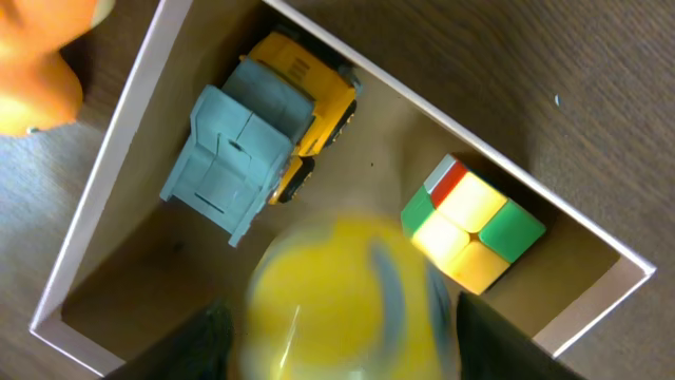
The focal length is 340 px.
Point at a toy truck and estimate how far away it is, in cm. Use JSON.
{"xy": [266, 120], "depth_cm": 14.8}
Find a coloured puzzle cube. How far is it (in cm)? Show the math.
Position in the image: (467, 225)
Endpoints: (418, 190), (512, 262)
Apparent span = √((512 - 418)² + (262 - 190)²) = 118 px
True span ≈ 6.2 cm
Depth = focal length × true span / apparent span = 340 × 6.2 / 118 = 17.9 cm
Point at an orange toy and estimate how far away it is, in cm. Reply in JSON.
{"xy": [43, 24], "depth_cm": 17.6}
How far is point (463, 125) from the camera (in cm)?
20.7
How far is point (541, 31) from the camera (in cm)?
18.8
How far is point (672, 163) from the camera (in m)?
0.197
